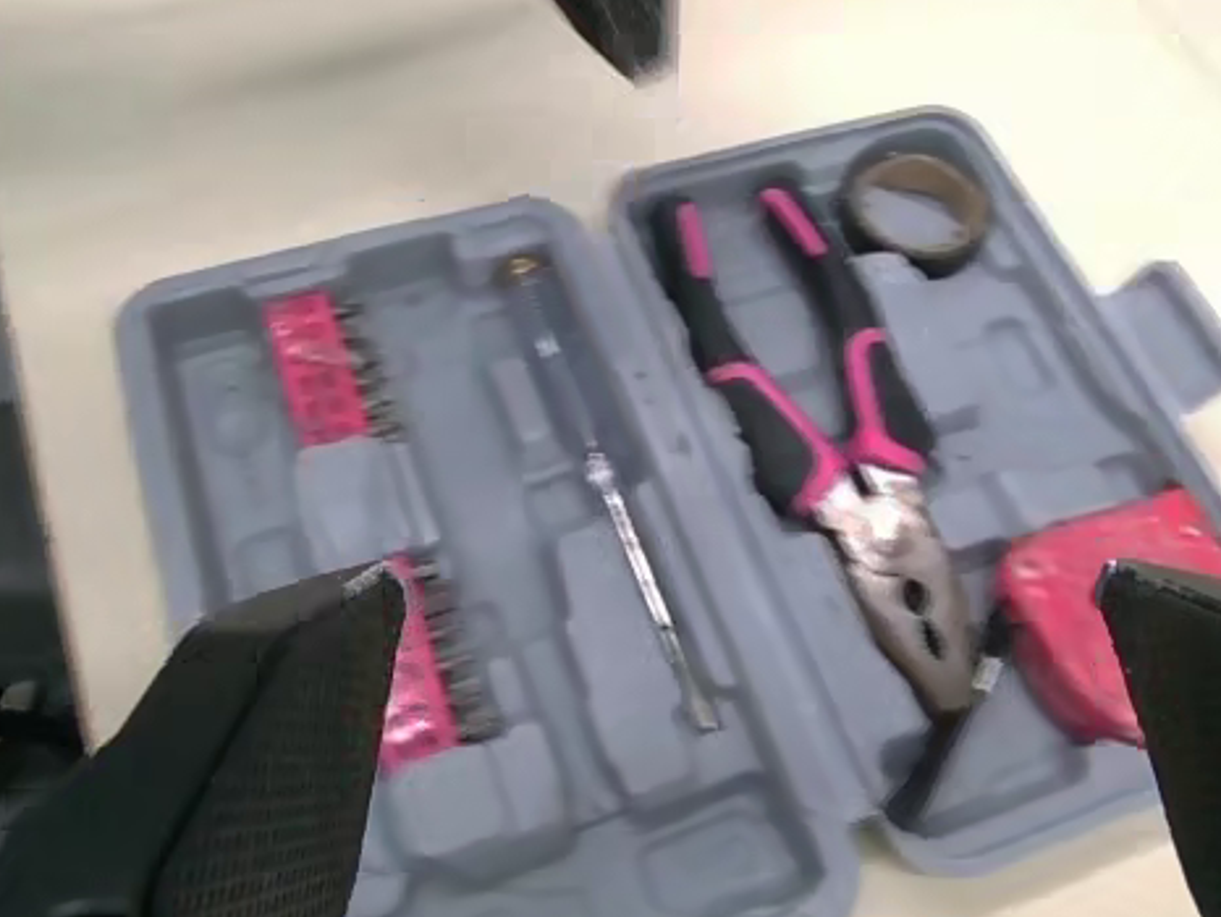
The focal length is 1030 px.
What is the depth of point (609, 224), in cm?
28.2
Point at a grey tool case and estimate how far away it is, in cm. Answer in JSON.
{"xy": [580, 873], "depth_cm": 20.8}
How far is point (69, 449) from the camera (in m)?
0.248
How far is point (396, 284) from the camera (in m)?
0.268
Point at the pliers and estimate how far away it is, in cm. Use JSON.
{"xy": [852, 493], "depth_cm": 24.8}
